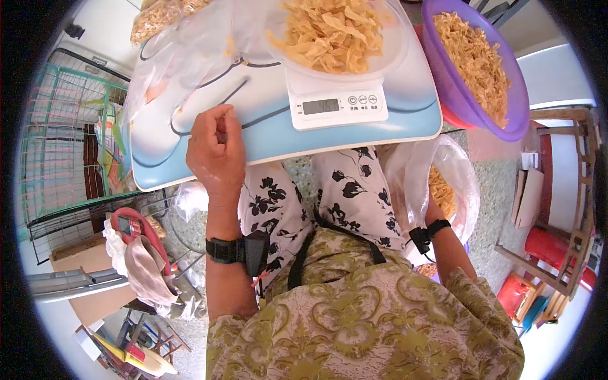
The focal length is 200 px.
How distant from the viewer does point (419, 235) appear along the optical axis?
0.410 m

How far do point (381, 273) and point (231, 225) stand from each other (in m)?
0.217

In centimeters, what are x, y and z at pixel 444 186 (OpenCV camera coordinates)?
(44.9, -1.2, 55.3)

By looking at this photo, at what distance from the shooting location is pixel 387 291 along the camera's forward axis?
0.677 ft

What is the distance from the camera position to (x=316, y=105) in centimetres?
24.3

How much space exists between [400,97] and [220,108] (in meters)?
0.261

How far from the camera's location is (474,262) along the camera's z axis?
0.882 meters

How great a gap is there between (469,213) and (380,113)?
0.390 meters

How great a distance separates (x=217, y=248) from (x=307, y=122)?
0.215m

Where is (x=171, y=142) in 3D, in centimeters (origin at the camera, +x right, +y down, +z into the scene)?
(-23.7, -8.0, 26.0)

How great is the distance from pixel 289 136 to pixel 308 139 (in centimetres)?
2.7

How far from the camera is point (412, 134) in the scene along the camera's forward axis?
0.888 ft

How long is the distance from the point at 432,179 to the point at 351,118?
1.511ft

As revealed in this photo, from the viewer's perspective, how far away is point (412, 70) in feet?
0.816

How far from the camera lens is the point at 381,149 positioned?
66.6cm

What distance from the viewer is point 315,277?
0.287m

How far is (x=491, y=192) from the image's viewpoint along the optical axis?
81.2cm

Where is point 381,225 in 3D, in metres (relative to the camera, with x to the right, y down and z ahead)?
(0.136, 0.068, 0.359)
